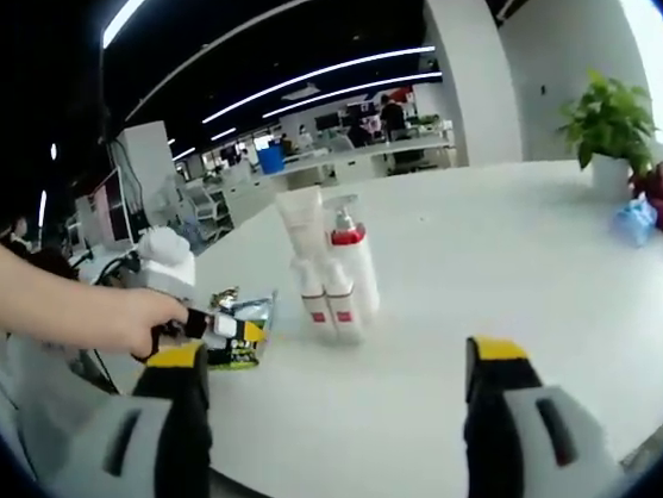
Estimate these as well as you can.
Query: Can you measure the surface at 418,50 to the surface at 237,398?
Result: 500.3 centimetres
Query: Can you measure the surface at 150,182 to the surface at 323,421?
Result: 481.7 centimetres
Query: Can you measure the surface at 508,93 to the surface at 306,266?
Result: 284.1 centimetres
Query: Is the surface at 508,93 more than 100 centimetres from where the picture was taken? Reply YES or NO.
Result: YES
Query: How far back from the lens is the surface at 505,297?
Result: 27.4 centimetres
Query: I'm checking: the surface at 418,50 further than 200 centimetres from the camera? Reply YES or NO.
Result: YES
Query: In terms of distance to the camera, which is greater: the surface at 150,182 or the surface at 237,398?
Result: the surface at 150,182
Query: what depth is the surface at 306,266 at
Result: 26.0 centimetres
